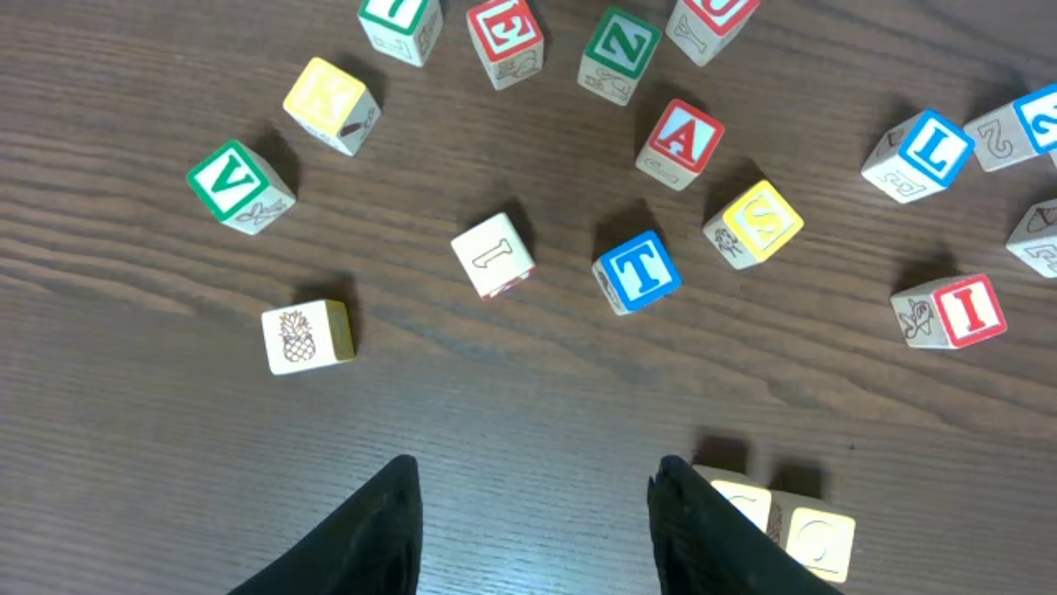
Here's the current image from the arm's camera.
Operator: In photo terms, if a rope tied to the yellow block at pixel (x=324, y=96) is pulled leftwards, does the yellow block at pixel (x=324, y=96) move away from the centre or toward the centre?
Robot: Away from the centre
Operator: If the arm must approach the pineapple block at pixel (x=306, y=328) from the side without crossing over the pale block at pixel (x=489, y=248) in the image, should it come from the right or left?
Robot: Left
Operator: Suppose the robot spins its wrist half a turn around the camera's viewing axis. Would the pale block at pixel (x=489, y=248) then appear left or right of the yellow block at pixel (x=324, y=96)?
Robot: Left
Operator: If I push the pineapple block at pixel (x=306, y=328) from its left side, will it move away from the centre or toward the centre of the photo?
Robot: Toward the centre
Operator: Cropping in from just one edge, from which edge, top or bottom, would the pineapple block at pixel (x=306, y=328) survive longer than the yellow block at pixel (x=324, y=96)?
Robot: Top
